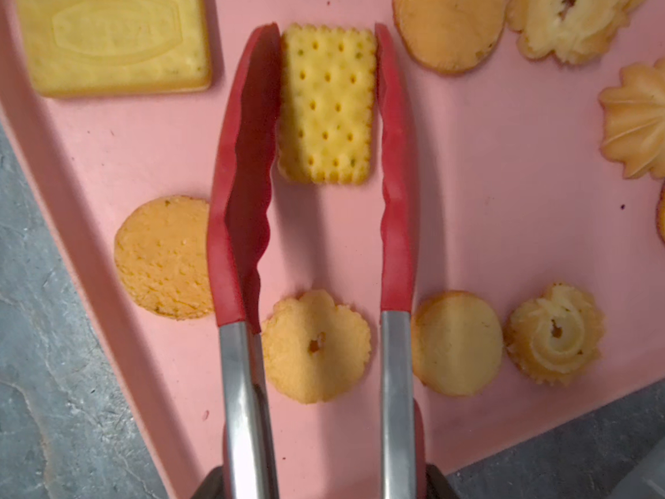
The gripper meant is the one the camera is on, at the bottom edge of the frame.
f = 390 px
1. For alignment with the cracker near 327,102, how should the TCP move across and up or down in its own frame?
Move the gripper 0.1 centimetres left and 7.9 centimetres up.
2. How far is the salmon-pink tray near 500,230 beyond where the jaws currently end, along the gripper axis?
About 8.4 centimetres along the axis.
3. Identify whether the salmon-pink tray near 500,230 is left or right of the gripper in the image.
I'd say right.
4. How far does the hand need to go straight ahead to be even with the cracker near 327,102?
Approx. 7.3 centimetres.
